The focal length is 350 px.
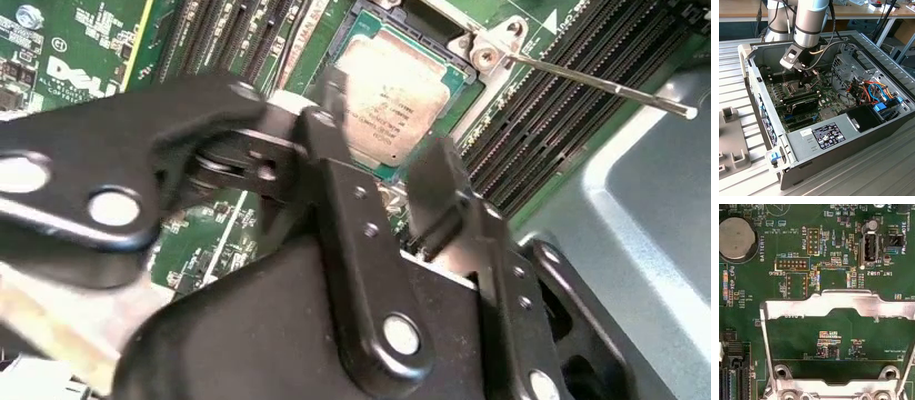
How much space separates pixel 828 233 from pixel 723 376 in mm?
90

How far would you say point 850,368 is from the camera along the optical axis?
179 millimetres

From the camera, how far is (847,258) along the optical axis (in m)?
0.183

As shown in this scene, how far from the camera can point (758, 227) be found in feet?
0.606

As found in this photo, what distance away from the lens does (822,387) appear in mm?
171

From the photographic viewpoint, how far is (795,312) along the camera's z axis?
0.179 meters

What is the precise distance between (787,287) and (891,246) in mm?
56

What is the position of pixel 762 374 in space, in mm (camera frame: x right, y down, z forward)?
(-28, 37, 178)

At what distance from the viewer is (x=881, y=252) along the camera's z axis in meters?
0.183

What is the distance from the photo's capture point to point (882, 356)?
0.589 feet

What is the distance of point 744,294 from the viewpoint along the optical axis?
0.182 metres

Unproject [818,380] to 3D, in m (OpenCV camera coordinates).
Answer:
(0.001, 0.039, 0.173)

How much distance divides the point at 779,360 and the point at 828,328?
0.030 metres

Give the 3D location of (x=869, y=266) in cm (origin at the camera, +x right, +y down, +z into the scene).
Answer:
(2.7, -1.8, 18.2)

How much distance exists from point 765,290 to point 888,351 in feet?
0.231

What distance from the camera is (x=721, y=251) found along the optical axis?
17.8cm
